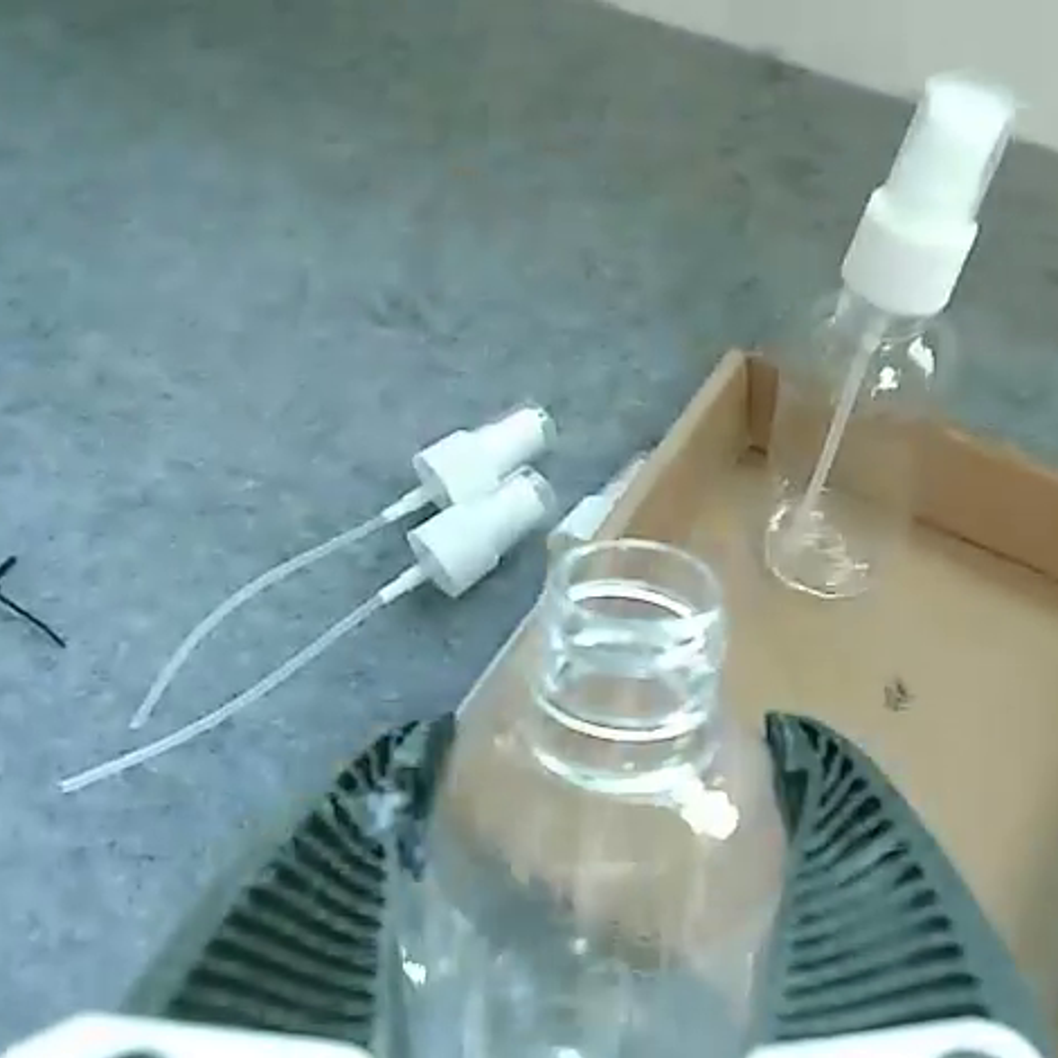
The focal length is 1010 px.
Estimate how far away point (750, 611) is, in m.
0.291
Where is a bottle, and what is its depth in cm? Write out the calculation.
Pixel: (861, 370)
Edge pixels: (809, 315), (946, 351)
Size in pixels = √((946 - 809)² + (351 - 315)²) = 142 px
Real size ≈ 3.2 cm
Depth = focal length × real size / size in pixels = 1010 × 3.2 / 142 = 22.8 cm
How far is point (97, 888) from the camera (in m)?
0.254
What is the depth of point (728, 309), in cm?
35.8
